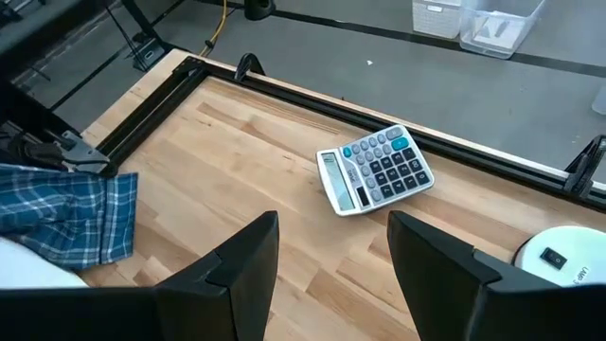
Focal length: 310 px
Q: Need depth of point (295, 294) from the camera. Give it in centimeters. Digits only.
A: 41.8
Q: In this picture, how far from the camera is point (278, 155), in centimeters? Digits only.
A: 55.2
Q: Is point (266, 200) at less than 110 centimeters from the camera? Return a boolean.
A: True
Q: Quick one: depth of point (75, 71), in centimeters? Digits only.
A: 258.5
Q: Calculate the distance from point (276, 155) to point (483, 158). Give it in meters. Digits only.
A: 0.328
